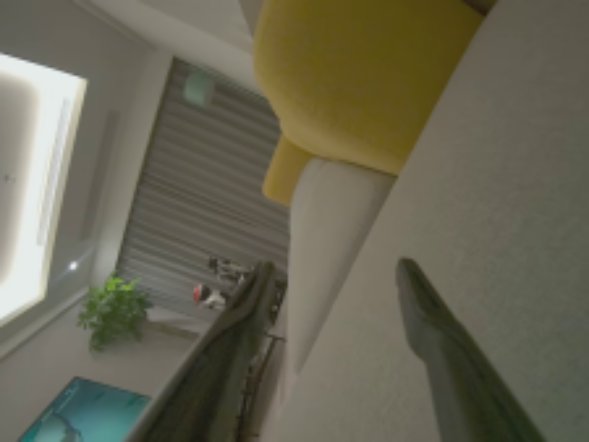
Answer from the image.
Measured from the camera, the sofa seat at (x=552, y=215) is 0.16 m away.
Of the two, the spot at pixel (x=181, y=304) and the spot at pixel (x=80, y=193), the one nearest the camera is the spot at pixel (x=80, y=193).
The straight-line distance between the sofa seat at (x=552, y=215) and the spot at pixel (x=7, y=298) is 4.04 m.
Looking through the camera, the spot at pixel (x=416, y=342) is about 0.08 m away.
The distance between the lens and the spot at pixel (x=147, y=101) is 3.70 m.
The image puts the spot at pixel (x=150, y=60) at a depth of 3.60 m.
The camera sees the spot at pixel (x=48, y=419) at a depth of 2.37 m.
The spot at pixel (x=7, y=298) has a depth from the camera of 2.97 m.
